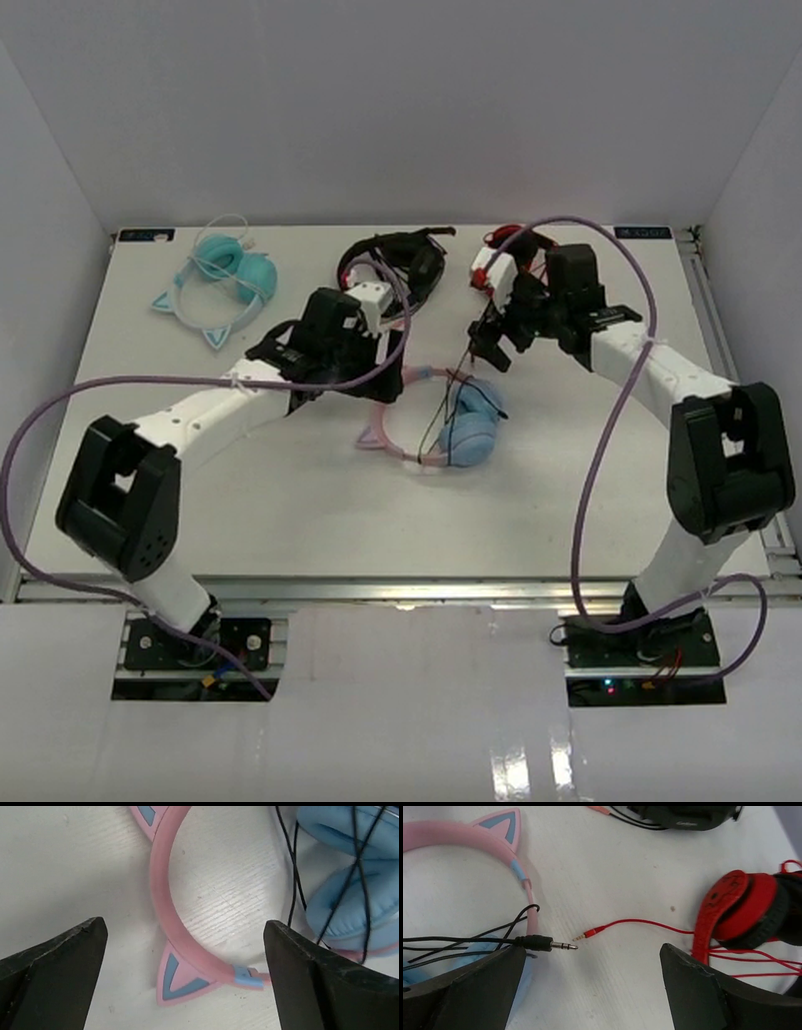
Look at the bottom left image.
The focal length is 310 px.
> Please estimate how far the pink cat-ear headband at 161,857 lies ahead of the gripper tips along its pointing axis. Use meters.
0.083
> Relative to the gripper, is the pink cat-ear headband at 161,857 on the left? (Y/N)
Y.
